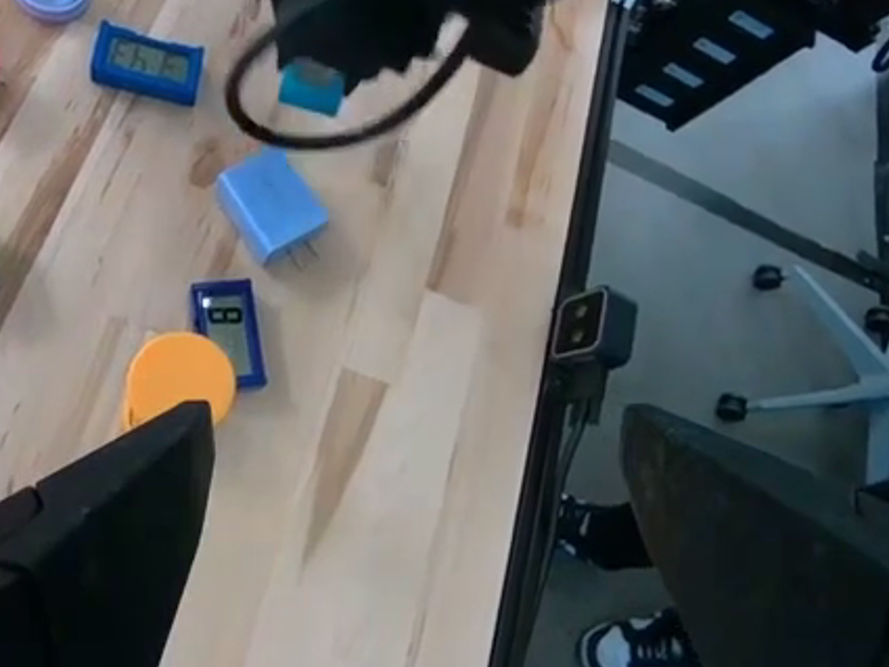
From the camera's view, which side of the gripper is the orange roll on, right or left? left
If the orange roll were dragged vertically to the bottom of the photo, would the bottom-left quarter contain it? yes
